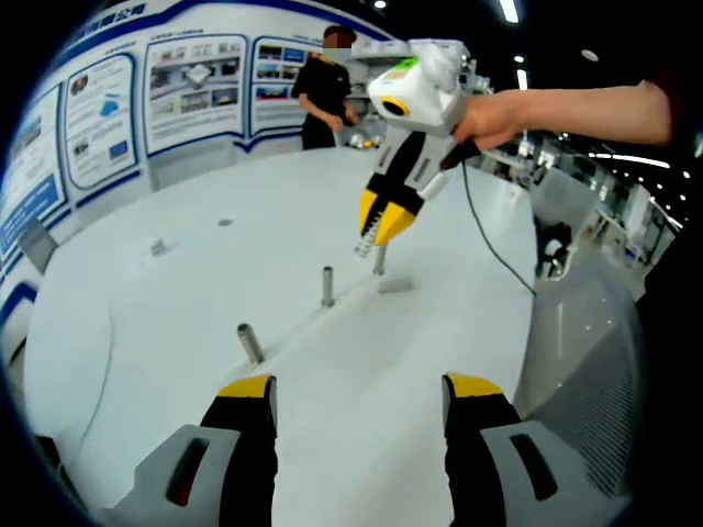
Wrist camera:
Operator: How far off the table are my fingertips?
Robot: around 111 mm
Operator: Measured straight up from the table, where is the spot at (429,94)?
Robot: around 255 mm
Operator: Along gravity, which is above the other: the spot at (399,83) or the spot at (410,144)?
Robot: the spot at (399,83)
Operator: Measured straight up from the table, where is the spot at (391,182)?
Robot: around 159 mm
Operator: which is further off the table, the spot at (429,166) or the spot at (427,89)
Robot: the spot at (427,89)
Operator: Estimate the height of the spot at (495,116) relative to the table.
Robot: around 258 mm
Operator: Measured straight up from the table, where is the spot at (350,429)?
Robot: around 0 mm
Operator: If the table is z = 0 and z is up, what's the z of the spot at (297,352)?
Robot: around 0 mm
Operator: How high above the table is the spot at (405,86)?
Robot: around 257 mm
